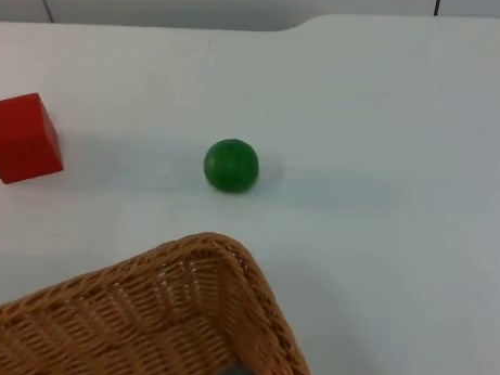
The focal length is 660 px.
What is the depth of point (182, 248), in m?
0.438
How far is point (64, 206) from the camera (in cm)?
54.5
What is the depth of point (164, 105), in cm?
61.0
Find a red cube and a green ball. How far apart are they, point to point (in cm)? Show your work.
Red cube: at (20, 137), depth ≈ 52.4 cm
Green ball: at (232, 165), depth ≈ 52.4 cm
Offset across the image ≈ 16.8 cm
Depth offset = 52.4 - 52.4 = 0.0 cm
Straight-line distance = √(offset across the image² + depth offset²) = √(16.8² + 0.0²) = 16.8 cm
